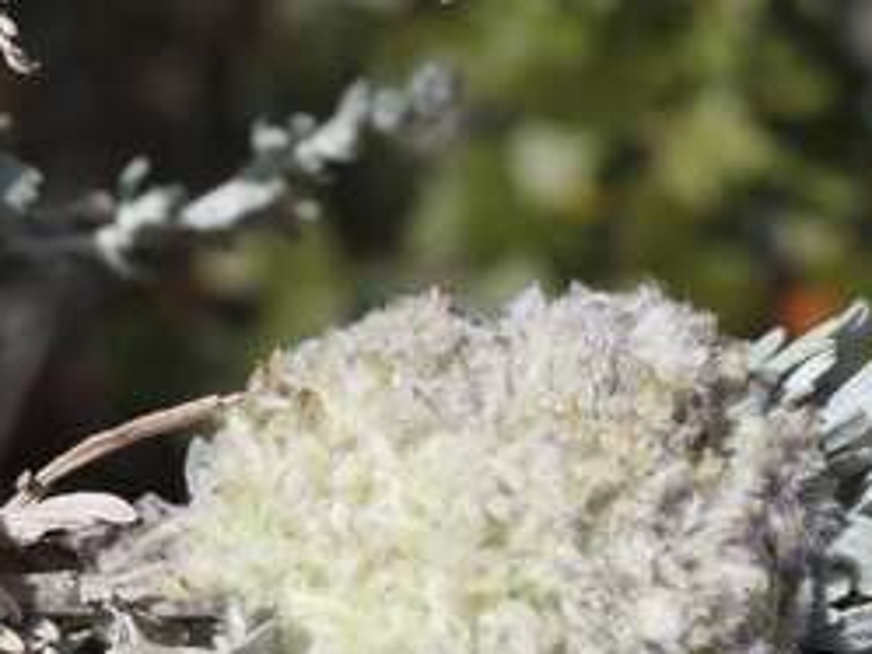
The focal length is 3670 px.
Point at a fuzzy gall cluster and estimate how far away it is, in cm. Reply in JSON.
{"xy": [586, 575], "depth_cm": 19.6}
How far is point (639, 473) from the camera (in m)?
0.197
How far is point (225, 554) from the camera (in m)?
0.204
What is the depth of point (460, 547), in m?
0.194
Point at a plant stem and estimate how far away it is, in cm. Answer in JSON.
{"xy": [120, 442], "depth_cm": 22.2}
